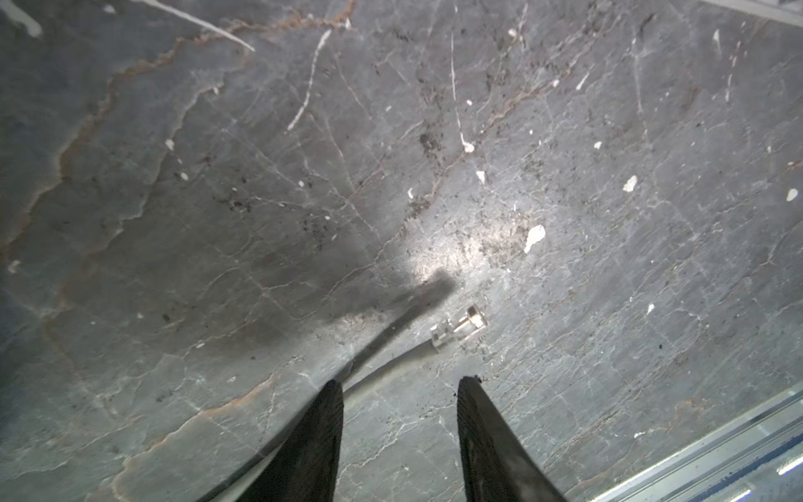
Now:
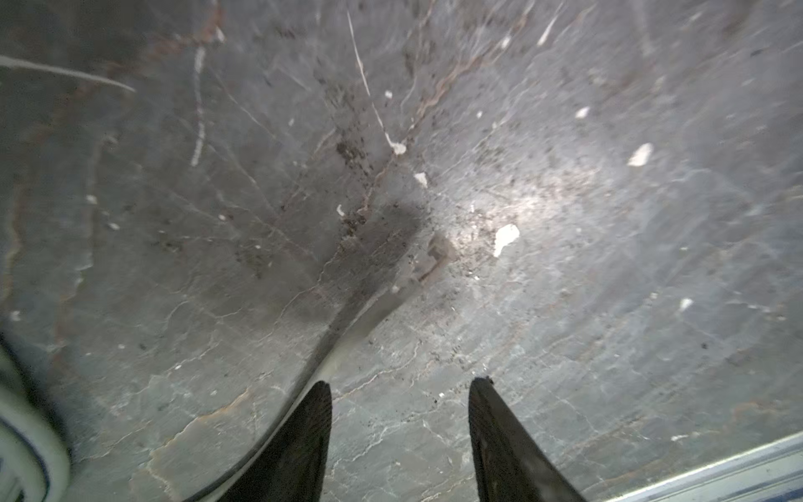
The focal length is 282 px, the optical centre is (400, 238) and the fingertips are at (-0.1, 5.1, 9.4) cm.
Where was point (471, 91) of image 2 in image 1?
[528, 113]
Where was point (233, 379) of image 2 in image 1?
[259, 363]
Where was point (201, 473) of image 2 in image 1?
[182, 489]
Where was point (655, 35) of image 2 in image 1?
[644, 101]
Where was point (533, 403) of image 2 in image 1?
[536, 398]
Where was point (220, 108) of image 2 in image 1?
[329, 84]
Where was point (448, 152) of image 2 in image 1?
[504, 158]
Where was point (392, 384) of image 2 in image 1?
[419, 374]
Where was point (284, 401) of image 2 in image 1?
[308, 392]
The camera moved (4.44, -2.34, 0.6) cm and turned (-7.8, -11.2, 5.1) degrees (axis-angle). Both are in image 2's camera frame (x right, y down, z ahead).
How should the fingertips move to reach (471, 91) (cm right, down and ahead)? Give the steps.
Same point in image 1: (528, 113)
Lens distortion: small
Without the rotation = (528, 113) rotated by (7.8, 11.2, -5.1) degrees = (600, 28)
Disparity in x = 600 - 471 = 129 px
Pixels from centre = 600 - 400 = 200 px
Depth = (focal length * move right - pixels from centre * move ahead) / disparity = (282 * 4.44 - 200 * 0.6) / 129 = (1252.08 - 120) / 129 = 1132.08 / 129 = 8.8 cm
Right of the camera ≈ 2.2 cm
Down from the camera ≈ -4.2 cm
Offset = (right, down, depth) - fingertips = (2.2, -4.2, 8.8) - (-0.1, 5.1, 9.4) = (2.3, -9.3, -0.6) cm
Between the fingers? no
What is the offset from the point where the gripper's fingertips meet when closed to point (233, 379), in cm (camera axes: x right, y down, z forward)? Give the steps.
Same point in image 1: (259, 363)
Lens distortion: small
Without the rotation = (259, 363) rotated by (7.8, 11.2, -5.1) degrees = (336, 321)
Disparity in x = 336 - 233 = 103 px
Pixels from centre = 336 - 400 = -64 px
Depth = (focal length * move right - pixels from centre * move ahead) / disparity = (282 * 4.44 - (-64) * 0.6) / 103 = (1252.08 - (-38.4)) / 103 = 1290.48 / 103 = 12.5 cm
Right of the camera ≈ -7.4 cm
Down from the camera ≈ 5.9 cm
Offset = (right, down, depth) - fingertips = (-7.4, 5.9, 12.5) - (-0.1, 5.1, 9.4) = (-7.3, 0.8, 3.1) cm
Between the fingers? no
